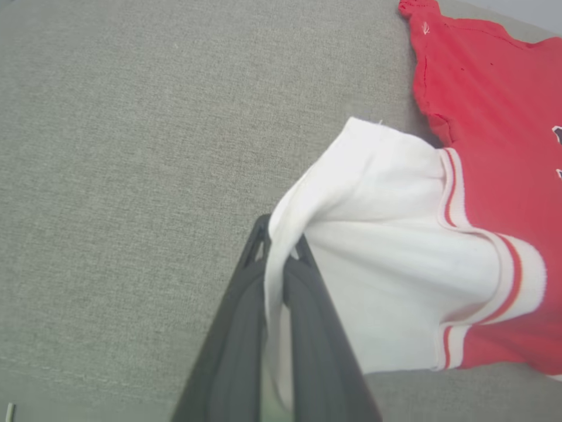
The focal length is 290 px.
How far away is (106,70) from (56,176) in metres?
0.099

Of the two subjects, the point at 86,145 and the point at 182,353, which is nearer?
the point at 182,353

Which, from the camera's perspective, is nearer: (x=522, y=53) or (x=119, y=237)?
(x=119, y=237)

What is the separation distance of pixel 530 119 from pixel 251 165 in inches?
10.38

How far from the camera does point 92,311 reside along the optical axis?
0.163 metres

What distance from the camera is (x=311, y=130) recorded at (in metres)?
0.216

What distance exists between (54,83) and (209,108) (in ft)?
0.409

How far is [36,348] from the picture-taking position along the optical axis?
0.503 feet

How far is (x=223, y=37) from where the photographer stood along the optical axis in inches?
9.99

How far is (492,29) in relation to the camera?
314 millimetres

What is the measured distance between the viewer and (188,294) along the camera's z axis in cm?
17.1

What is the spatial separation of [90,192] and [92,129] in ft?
0.165

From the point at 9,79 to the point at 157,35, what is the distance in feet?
0.402

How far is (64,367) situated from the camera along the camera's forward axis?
0.498ft

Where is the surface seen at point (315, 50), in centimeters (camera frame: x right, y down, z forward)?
(3.1, -14.8, 25.7)

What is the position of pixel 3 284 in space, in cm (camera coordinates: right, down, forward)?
(-16.1, 4.3, 16.3)

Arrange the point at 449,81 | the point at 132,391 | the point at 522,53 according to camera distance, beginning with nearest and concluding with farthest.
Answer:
the point at 132,391 → the point at 449,81 → the point at 522,53

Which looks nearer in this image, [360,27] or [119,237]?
[119,237]

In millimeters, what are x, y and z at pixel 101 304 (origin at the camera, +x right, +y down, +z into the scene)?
(-102, 53, 165)

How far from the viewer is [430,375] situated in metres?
0.165

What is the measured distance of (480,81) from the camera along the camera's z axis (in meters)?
0.263

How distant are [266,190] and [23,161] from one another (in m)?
0.166

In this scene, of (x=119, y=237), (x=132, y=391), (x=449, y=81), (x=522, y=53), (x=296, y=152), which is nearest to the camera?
(x=132, y=391)
